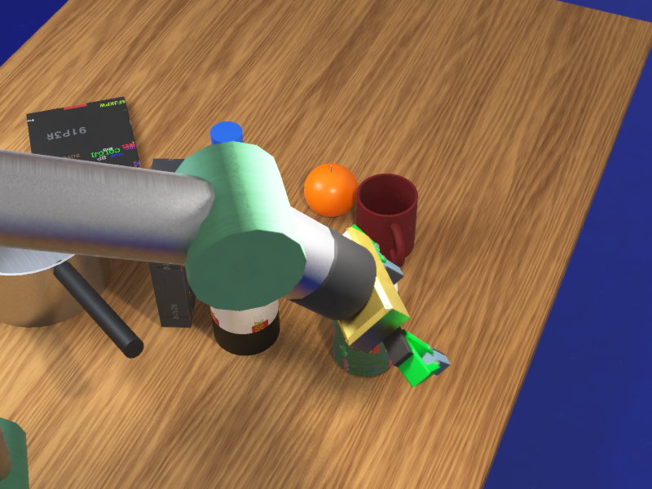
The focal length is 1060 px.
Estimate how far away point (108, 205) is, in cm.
66.7
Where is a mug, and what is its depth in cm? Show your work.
Pixel: (388, 201)
Edge pixels: (356, 217), (415, 222)
Apparent span = sqrt((415 - 356)**2 + (222 - 217)**2) = 59 px
Real span ~ 6.9 cm
Depth = focal length * real span / apparent span = 1060 * 6.9 / 59 = 124.0 cm
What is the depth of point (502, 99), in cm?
148.2
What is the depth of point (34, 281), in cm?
115.7
